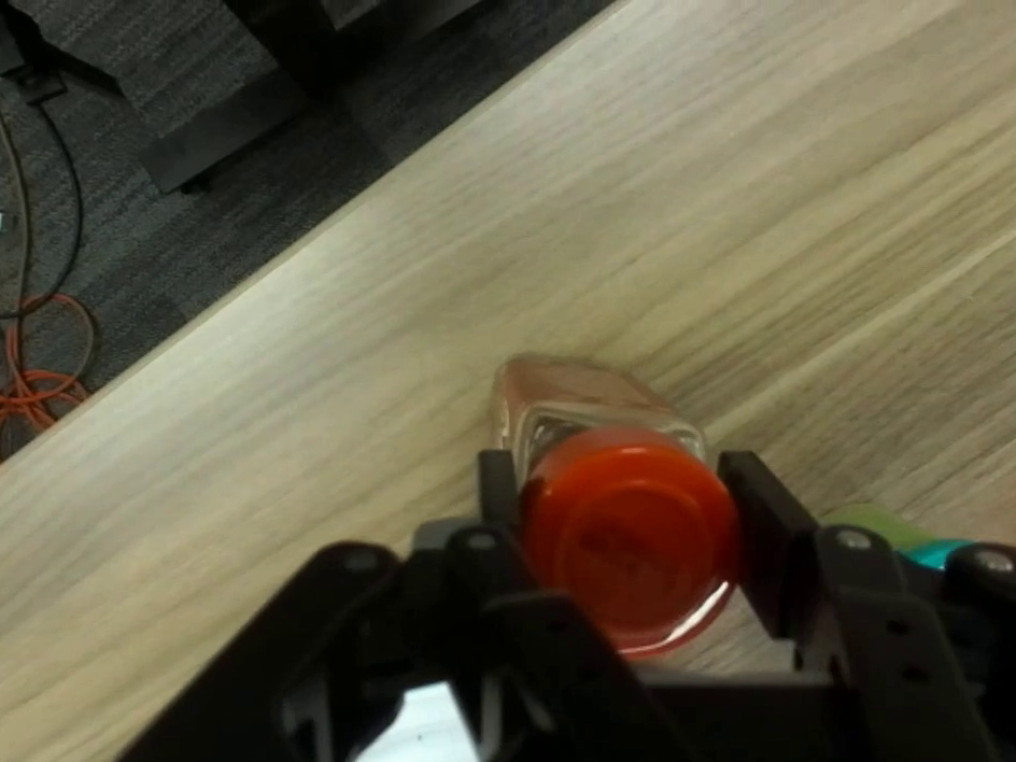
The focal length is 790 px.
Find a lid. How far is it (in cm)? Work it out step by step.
Location: (632, 531)
Endpoints: (546, 454), (720, 608)
Size in pixels = sqrt((720 - 546)**2 + (608 - 454)**2) = 232 px
Physical size ~ 4.5 cm
Depth = focal length * physical size / size in pixels = 790 * 4.5 / 232 = 15.3 cm
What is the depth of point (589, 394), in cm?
20.2
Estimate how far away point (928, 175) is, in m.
0.242
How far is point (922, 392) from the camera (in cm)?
25.6
